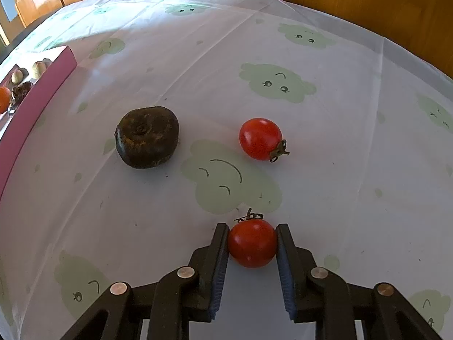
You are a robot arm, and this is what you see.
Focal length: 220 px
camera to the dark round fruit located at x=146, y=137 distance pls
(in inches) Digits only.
5
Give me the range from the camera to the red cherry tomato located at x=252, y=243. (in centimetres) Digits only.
10
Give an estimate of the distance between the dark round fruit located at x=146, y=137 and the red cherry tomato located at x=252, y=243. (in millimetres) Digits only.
86
